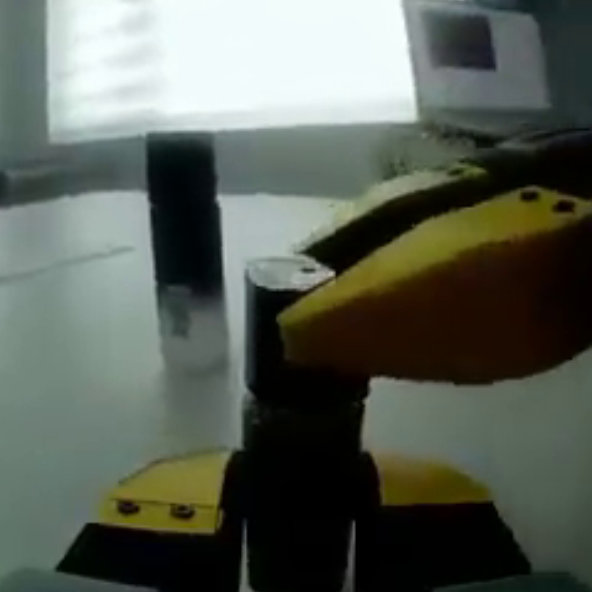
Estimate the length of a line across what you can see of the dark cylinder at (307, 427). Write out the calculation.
Actual span ≈ 2.3 cm
Endpoints: (242, 425), (358, 429)
Span in the image = √((358 - 242)² + (429 - 425)²) = 116 px
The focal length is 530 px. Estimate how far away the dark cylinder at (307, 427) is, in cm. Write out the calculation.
Distance = focal length · actual span / span in the image = 530 · 2.3 / 116 = 10.5 cm
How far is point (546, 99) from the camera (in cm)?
100.3
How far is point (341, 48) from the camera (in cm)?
134.2
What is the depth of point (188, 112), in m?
1.663
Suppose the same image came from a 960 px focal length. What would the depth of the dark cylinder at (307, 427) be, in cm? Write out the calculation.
Distance = focal length · actual span / span in the image = 960 · 2.3 / 116 = 19.0 cm
